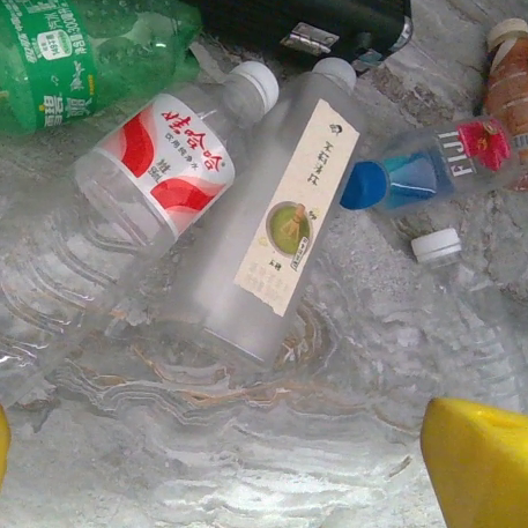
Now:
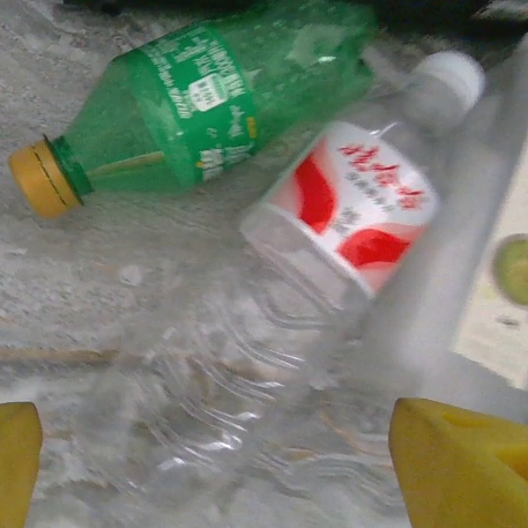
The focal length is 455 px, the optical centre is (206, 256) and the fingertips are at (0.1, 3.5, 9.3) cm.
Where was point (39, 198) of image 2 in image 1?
out of view
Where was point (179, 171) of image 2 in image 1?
[21, 113]
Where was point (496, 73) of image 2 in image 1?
[290, 85]
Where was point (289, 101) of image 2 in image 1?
[126, 73]
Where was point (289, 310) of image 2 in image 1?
[108, 235]
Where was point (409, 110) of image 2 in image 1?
[223, 98]
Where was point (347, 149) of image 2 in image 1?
[167, 115]
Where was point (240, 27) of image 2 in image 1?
out of view
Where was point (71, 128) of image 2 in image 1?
out of view
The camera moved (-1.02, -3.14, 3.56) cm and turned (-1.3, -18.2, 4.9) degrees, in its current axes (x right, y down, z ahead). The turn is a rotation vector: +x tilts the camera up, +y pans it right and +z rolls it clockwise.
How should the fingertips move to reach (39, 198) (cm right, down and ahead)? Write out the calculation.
Match in image 1: out of view, so can't triangulate
Estimated depth ≈ 17.5 cm
Right of the camera = (x - centre x) · depth / focal length = (39 - 206) · 17.5 / 455 = -6.4 cm
Down from the camera = (y - centre y) · depth / focal length = (198 - 256) · 17.5 / 455 = -2.2 cm
Offset = (right, down, depth) - fingertips = (-6.4, -2.2, 17.5) - (0.1, 3.5, 9.3) = (-6.5, -5.7, 8.2) cm
Between the fingers? no
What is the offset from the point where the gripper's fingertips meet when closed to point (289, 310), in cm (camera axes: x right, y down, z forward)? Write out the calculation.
Match in image 1: (108, 235)
Lens distortion: small
With the camera's turn undone = (108, 235) rotated by (1.3, 18.2, -4.9) degrees = (252, 227)
Parallax in y = 227 - 310 = -83 px
Pixels from centre = 227 - 256 = -29 px
Depth = (focal length · move down - pixels from centre · move ahead) / parallax = (455 · (-3.14) - (-29) · 3.56) / (-83) = (-1428.7 - (-103.24)) / (-83) = -1325.46 / (-83) = 16.0 cm
Right of the camera = (x - centre x) · depth / focal length = (289 - 206) · 16.0 / 455 = 2.9 cm
Down from the camera = (y - centre y) · depth / focal length = (310 - 256) · 16.0 / 455 = 1.9 cm
Offset = (right, down, depth) - fingertips = (2.9, 1.9, 16.0) - (0.1, 3.5, 9.3) = (2.8, -1.6, 6.7) cm
Between the fingers? no
